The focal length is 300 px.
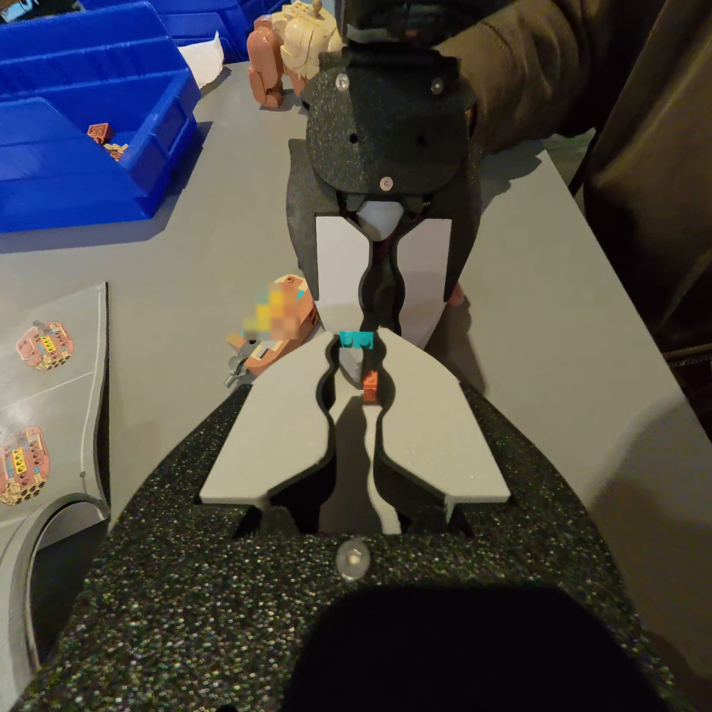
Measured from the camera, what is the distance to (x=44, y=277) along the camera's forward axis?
0.881 feet

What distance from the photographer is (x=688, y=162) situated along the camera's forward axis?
167mm

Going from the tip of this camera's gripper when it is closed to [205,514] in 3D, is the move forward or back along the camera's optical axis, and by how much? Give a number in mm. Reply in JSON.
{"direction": "back", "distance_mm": 84}

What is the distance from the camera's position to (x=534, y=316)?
0.652 ft

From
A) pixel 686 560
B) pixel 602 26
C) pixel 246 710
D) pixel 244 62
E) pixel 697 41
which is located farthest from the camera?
pixel 244 62

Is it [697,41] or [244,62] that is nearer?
[697,41]

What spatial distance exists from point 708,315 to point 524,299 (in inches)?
3.60

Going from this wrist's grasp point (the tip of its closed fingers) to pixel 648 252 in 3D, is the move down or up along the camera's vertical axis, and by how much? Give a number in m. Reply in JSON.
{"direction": "up", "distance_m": 0.059}

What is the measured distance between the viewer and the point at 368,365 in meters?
0.192

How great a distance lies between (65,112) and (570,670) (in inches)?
24.26

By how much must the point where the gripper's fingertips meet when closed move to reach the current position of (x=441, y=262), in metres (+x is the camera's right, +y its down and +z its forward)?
(0.045, -0.038, 0.008)

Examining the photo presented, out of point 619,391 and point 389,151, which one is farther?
point 619,391

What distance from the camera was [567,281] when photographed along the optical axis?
0.209 metres

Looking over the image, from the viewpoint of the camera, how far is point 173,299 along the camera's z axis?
0.240 meters

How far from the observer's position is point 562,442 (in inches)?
6.29

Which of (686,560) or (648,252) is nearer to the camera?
(686,560)

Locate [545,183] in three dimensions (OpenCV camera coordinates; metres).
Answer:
(0.166, -0.151, 0.261)

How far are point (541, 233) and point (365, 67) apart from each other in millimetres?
180

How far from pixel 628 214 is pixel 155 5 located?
27.92 inches

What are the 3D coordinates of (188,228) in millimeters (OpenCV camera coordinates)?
(-159, -121, 283)

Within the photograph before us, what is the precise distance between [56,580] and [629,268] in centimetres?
39.7

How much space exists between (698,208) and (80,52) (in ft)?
1.882

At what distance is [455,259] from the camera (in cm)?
15.2

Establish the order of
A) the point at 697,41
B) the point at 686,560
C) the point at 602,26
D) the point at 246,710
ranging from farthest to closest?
the point at 602,26
the point at 697,41
the point at 686,560
the point at 246,710

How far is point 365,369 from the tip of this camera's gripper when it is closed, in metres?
0.049

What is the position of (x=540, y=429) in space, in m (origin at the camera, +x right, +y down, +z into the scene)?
(0.101, 0.040, 0.164)

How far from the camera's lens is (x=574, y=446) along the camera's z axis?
0.518 feet
